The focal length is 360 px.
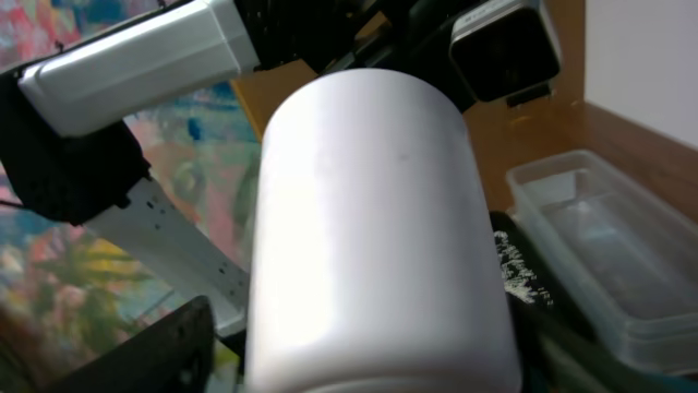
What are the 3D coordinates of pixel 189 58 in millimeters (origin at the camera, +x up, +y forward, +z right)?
(98, 254, -113)

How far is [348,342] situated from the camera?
0.062m

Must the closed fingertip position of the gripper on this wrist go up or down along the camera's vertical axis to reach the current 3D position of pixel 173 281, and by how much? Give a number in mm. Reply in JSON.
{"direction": "down", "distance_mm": 57}

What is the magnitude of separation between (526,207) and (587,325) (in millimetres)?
184

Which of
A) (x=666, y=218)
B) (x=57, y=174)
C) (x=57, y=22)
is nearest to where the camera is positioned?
(x=57, y=174)

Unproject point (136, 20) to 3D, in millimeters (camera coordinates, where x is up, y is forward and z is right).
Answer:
(128, 257, -153)

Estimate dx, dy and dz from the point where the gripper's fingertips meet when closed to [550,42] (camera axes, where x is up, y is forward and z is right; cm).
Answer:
(10.8, 7.3, 9.8)

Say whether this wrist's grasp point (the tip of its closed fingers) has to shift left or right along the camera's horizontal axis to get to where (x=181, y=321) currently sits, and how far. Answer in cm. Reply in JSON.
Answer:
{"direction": "left", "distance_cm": 3.8}

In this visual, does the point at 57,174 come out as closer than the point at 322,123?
No

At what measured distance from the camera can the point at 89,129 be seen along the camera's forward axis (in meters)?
0.284

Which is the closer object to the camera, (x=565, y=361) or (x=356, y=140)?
(x=565, y=361)

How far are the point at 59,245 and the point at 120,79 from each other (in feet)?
3.790

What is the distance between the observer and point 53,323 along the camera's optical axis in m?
1.250

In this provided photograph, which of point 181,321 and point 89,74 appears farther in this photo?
point 89,74

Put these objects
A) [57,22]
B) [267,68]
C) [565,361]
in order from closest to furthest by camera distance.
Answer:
[565,361] → [267,68] → [57,22]

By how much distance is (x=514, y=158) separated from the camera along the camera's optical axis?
793 mm

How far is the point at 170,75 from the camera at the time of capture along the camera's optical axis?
26.2cm

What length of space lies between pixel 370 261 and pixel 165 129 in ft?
3.864

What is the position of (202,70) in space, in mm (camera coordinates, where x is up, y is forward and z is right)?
(91, 259, -106)

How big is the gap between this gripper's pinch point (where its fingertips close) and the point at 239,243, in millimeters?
1245

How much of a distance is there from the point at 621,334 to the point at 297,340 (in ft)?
1.395

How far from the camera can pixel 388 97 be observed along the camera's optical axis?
0.092 m

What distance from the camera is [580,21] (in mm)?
810

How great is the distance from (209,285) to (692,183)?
739mm

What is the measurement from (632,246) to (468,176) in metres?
0.562

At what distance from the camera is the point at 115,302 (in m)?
1.225

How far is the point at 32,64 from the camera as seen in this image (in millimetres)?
266
